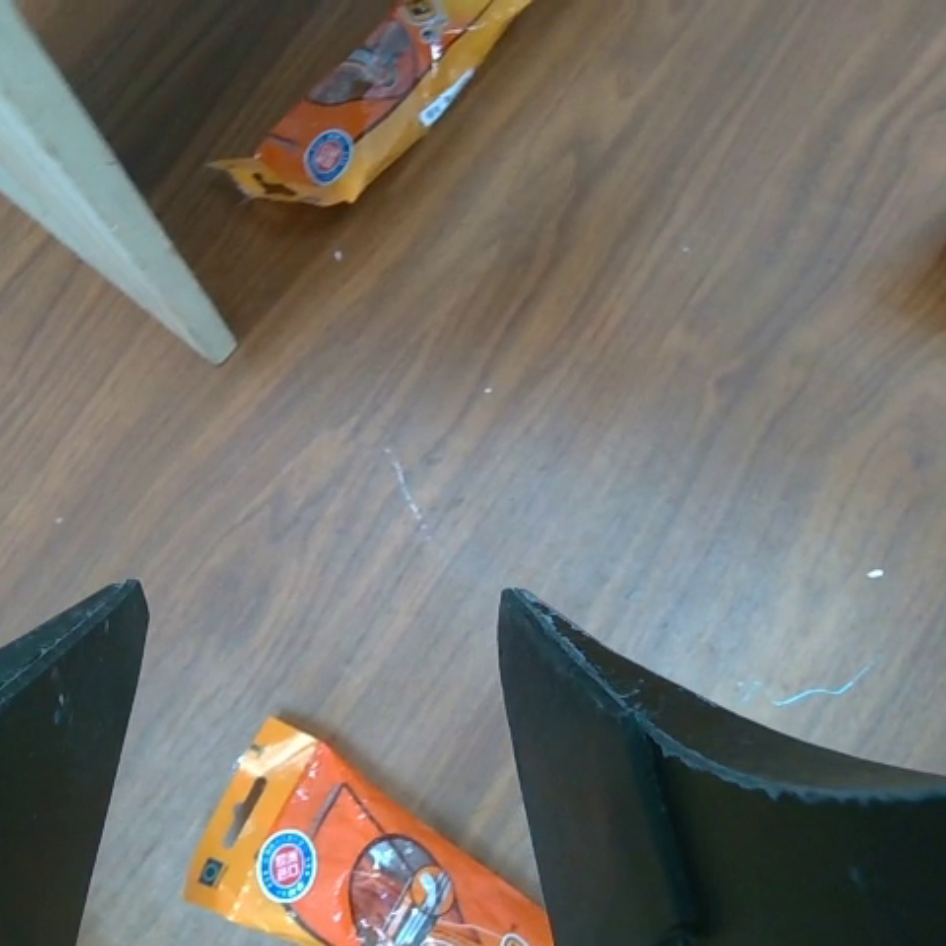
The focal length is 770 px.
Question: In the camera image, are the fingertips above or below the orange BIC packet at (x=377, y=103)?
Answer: below

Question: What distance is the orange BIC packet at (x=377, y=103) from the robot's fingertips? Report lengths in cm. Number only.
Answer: 28.0

